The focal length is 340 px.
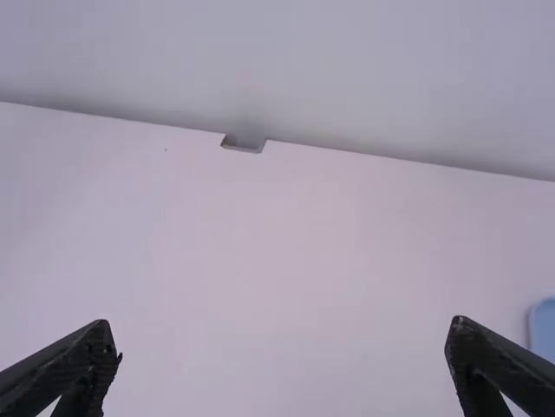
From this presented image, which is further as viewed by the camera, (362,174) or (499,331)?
(362,174)

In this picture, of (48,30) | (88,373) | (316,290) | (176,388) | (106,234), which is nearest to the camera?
(88,373)

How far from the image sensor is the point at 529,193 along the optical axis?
42.5cm

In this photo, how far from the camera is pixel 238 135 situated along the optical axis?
1.797 feet

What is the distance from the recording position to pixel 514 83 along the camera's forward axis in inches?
14.80

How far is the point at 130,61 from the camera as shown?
0.499 meters

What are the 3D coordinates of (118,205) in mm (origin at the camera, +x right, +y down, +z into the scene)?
(-214, -10, 452)

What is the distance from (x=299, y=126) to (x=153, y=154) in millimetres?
224

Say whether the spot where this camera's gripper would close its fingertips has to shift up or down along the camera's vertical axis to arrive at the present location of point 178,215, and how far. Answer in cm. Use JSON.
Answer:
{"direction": "up", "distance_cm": 3.1}

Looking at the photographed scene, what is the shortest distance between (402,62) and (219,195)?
0.276 m

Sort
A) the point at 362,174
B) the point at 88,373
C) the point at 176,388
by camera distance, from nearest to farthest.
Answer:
the point at 88,373, the point at 176,388, the point at 362,174

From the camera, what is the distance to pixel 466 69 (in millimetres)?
378

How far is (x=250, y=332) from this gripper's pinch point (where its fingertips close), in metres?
0.262

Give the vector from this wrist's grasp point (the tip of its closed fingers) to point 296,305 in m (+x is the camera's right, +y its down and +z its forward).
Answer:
(0.018, 0.062, 0.260)

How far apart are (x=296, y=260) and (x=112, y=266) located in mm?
215

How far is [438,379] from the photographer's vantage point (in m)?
0.305

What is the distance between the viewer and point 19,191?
479 mm

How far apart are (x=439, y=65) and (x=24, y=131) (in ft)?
2.079

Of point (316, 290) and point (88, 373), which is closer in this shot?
point (88, 373)

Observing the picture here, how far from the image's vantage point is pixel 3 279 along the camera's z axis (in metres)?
0.394

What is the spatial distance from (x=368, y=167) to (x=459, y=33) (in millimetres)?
183

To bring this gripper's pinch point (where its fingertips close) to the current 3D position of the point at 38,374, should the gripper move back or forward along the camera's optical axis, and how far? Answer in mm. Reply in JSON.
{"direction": "back", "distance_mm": 28}

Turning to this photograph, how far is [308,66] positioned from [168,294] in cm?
32.1

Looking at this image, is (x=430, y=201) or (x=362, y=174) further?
(x=362, y=174)

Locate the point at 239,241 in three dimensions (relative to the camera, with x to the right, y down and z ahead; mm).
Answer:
(-46, 35, 406)

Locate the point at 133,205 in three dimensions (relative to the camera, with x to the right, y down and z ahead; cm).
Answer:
(-19.2, -0.9, 45.1)

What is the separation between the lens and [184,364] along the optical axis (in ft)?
1.070
